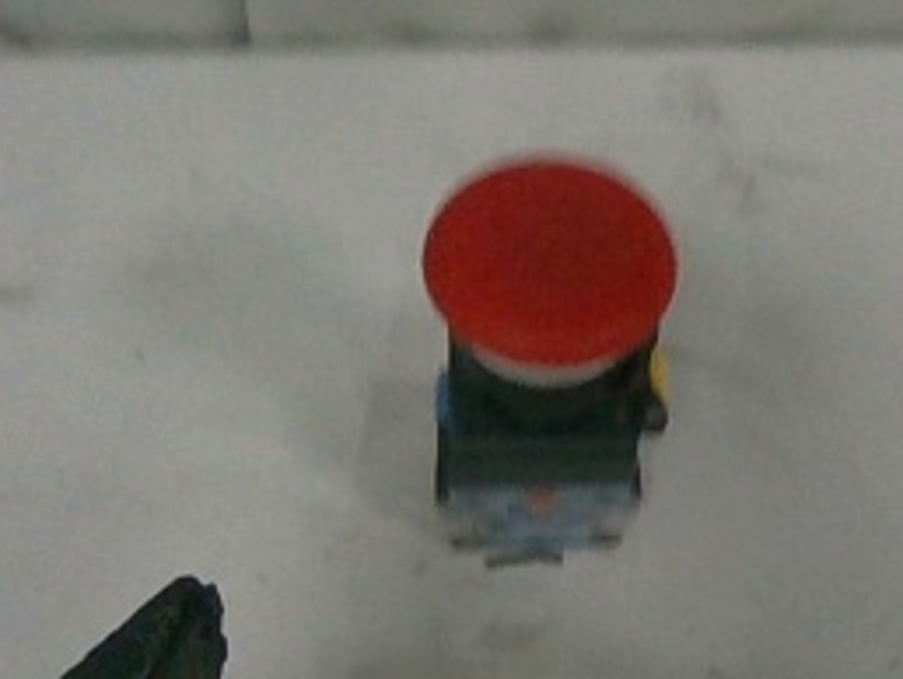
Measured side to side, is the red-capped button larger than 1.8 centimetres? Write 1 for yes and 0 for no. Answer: 1
